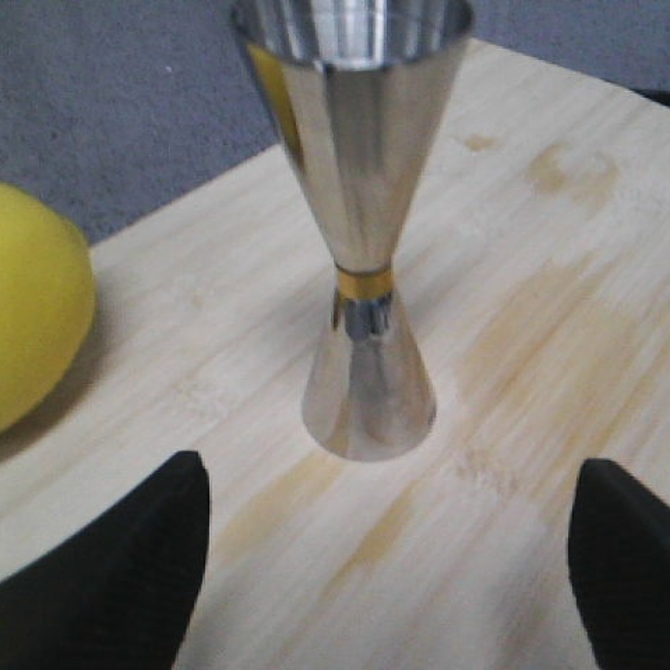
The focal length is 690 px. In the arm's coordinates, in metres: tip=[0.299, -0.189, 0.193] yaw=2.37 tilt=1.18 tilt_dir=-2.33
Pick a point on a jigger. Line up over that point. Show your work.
Jigger: pixel (353, 211)
Where the gripper would land: (391, 651)
Offset right in the picture ≈ -0.010 m
Offset up in the picture ≈ 0.057 m
Picture right, in the arm's axes = (cos(yaw), sin(yaw)) = (cos(2.37), sin(2.37)) = (-0.717, 0.697)
Picture up, in the arm's axes = (-sin(yaw), cos(yaw)) = (-0.697, -0.717)
Move = offset right × picture right + offset up × picture up = -0.010 × (-0.717, 0.697) + 0.057 × (-0.697, -0.717) = (-0.033, -0.048) m
New position = tip + move = (0.299, -0.189) + (-0.033, -0.048) = (0.266, -0.237) m
Distance to move = √((-0.033)² + (-0.048)²) = 0.058 m
Lined up already (within 0.02 m)? 0.058 ≥ 0.02, so no
